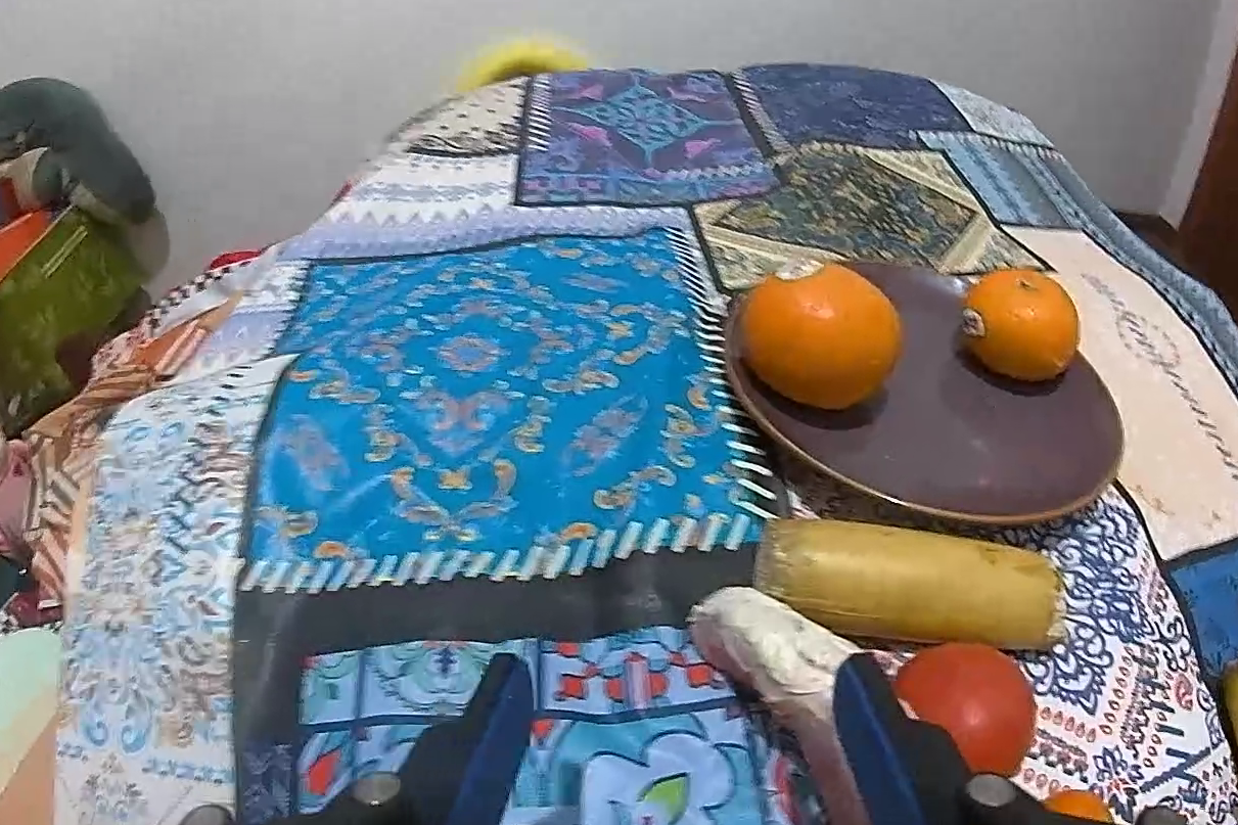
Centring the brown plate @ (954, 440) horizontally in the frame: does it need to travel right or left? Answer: left
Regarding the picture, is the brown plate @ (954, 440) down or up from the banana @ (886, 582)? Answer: up
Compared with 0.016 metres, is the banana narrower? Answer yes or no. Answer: no
